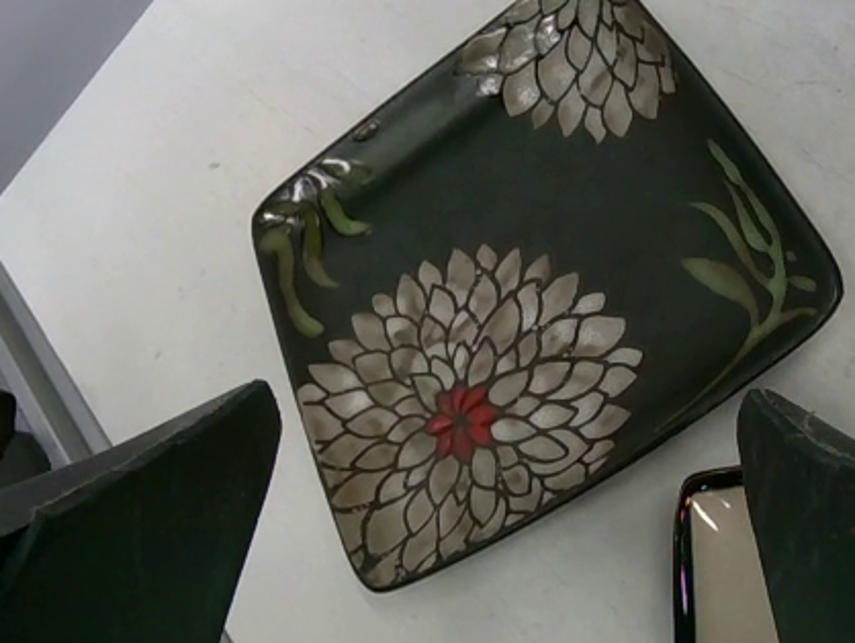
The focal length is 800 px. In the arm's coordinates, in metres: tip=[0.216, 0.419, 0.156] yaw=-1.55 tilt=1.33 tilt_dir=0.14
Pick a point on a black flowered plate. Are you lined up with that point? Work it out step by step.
Black flowered plate: at (549, 254)
Going straight down, the gripper lands at: (681, 513)
Gap right in the picture ≈ -0.047 m
Gap up in the picture ≈ 0.103 m
Picture right, in the arm's axes = (cos(yaw), sin(yaw)) = (cos(-1.55), sin(-1.55)) = (0.021, -1.000)
Picture up, in the arm's axes = (-sin(yaw), cos(yaw)) = (1.000, 0.021)
Move = gap right × picture right + gap up × picture up = -0.047 × (0.021, -1.000) + 0.103 × (1.000, 0.021) = (0.102, 0.049) m
Goal = tip + move = (0.216, 0.419) + (0.102, 0.049) = (0.318, 0.468) m
Distance to move = √(0.102² + 0.049²) = 0.113 m
Lined up (within 0.02 m)? 0.113 ≥ 0.02, so no
